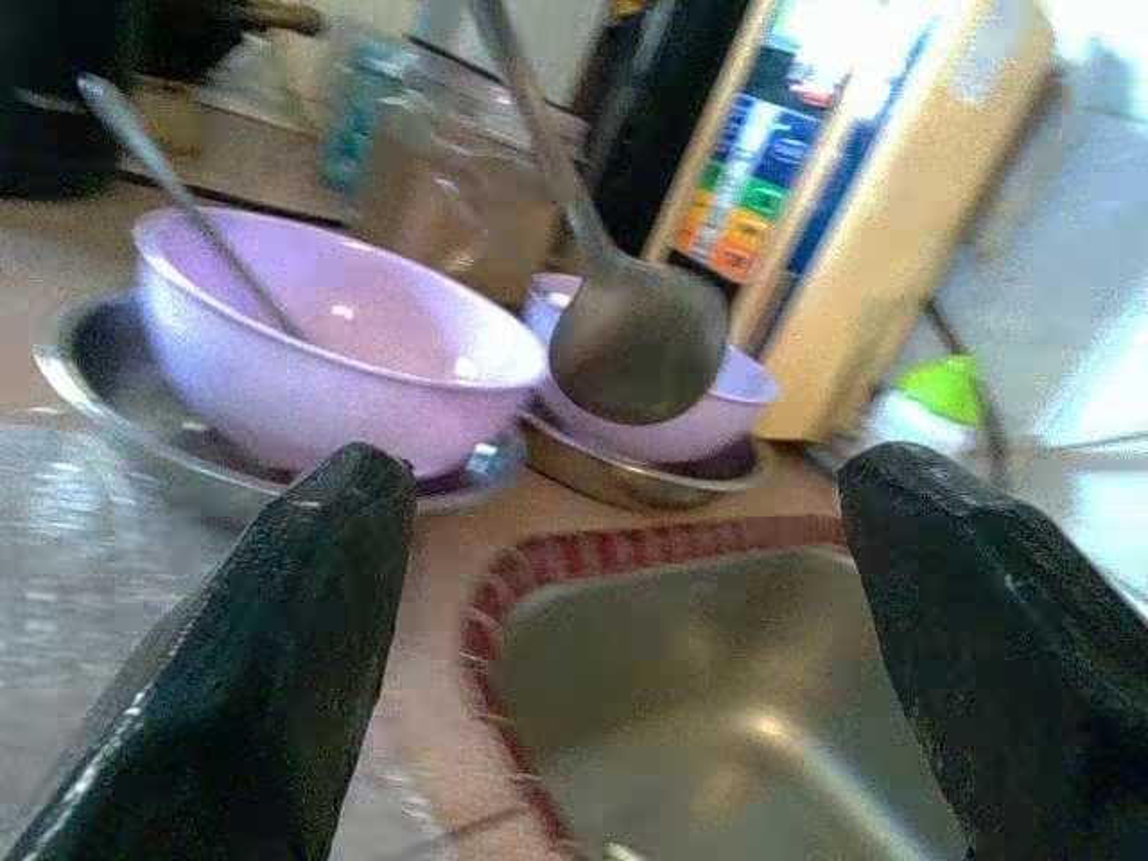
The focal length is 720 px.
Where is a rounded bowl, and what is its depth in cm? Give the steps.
Pixel: (280, 390)
Endpoints: (139, 289), (508, 424)
Size in the image = sqrt((508 - 139)^2 + (424 - 289)^2) = 393 px
Actual size ≈ 12.3 cm
Depth = focal length * actual size / size in the image = 720 * 12.3 / 393 = 22.5 cm
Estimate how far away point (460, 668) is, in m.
0.213
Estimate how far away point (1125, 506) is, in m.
0.424
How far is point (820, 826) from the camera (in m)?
0.421
